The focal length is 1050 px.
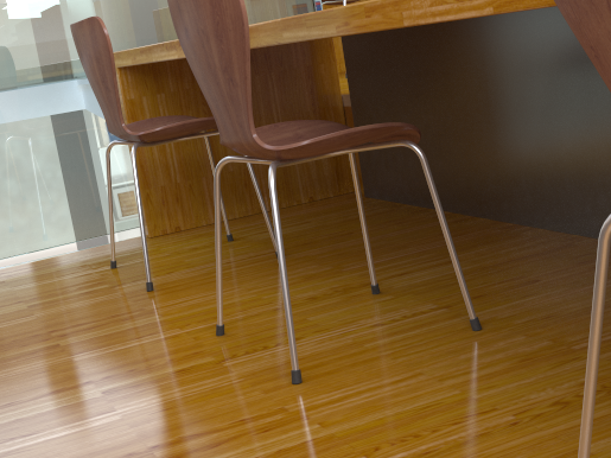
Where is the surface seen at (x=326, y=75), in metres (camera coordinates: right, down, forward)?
(0.07, -0.53, 3.63)

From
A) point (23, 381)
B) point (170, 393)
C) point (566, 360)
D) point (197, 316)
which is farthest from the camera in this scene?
point (197, 316)

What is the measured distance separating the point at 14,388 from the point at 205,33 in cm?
77

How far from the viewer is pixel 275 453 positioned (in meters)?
1.49

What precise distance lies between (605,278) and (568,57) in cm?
146

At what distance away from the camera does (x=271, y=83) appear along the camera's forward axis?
355cm

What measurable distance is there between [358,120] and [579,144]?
1.16m

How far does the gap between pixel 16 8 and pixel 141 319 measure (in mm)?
1329

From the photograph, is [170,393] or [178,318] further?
[178,318]

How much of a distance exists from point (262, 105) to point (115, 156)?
1.71 feet

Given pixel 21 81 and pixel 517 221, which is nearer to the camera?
pixel 517 221

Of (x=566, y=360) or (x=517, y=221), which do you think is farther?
(x=517, y=221)

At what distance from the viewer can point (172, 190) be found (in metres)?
3.46

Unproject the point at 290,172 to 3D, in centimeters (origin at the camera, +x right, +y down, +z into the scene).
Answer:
(-5, -19, 361)

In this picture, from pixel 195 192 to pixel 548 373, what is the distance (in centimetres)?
203

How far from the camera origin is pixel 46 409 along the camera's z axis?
1852 millimetres

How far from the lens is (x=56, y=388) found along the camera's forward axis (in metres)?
1.97

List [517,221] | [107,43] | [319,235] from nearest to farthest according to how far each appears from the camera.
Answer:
1. [107,43]
2. [517,221]
3. [319,235]

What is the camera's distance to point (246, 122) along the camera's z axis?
1.83 m

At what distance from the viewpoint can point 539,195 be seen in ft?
8.64

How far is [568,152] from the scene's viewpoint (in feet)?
8.15

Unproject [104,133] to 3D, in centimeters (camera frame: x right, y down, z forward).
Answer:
(-65, -31, 340)

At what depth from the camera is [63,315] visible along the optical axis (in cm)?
256
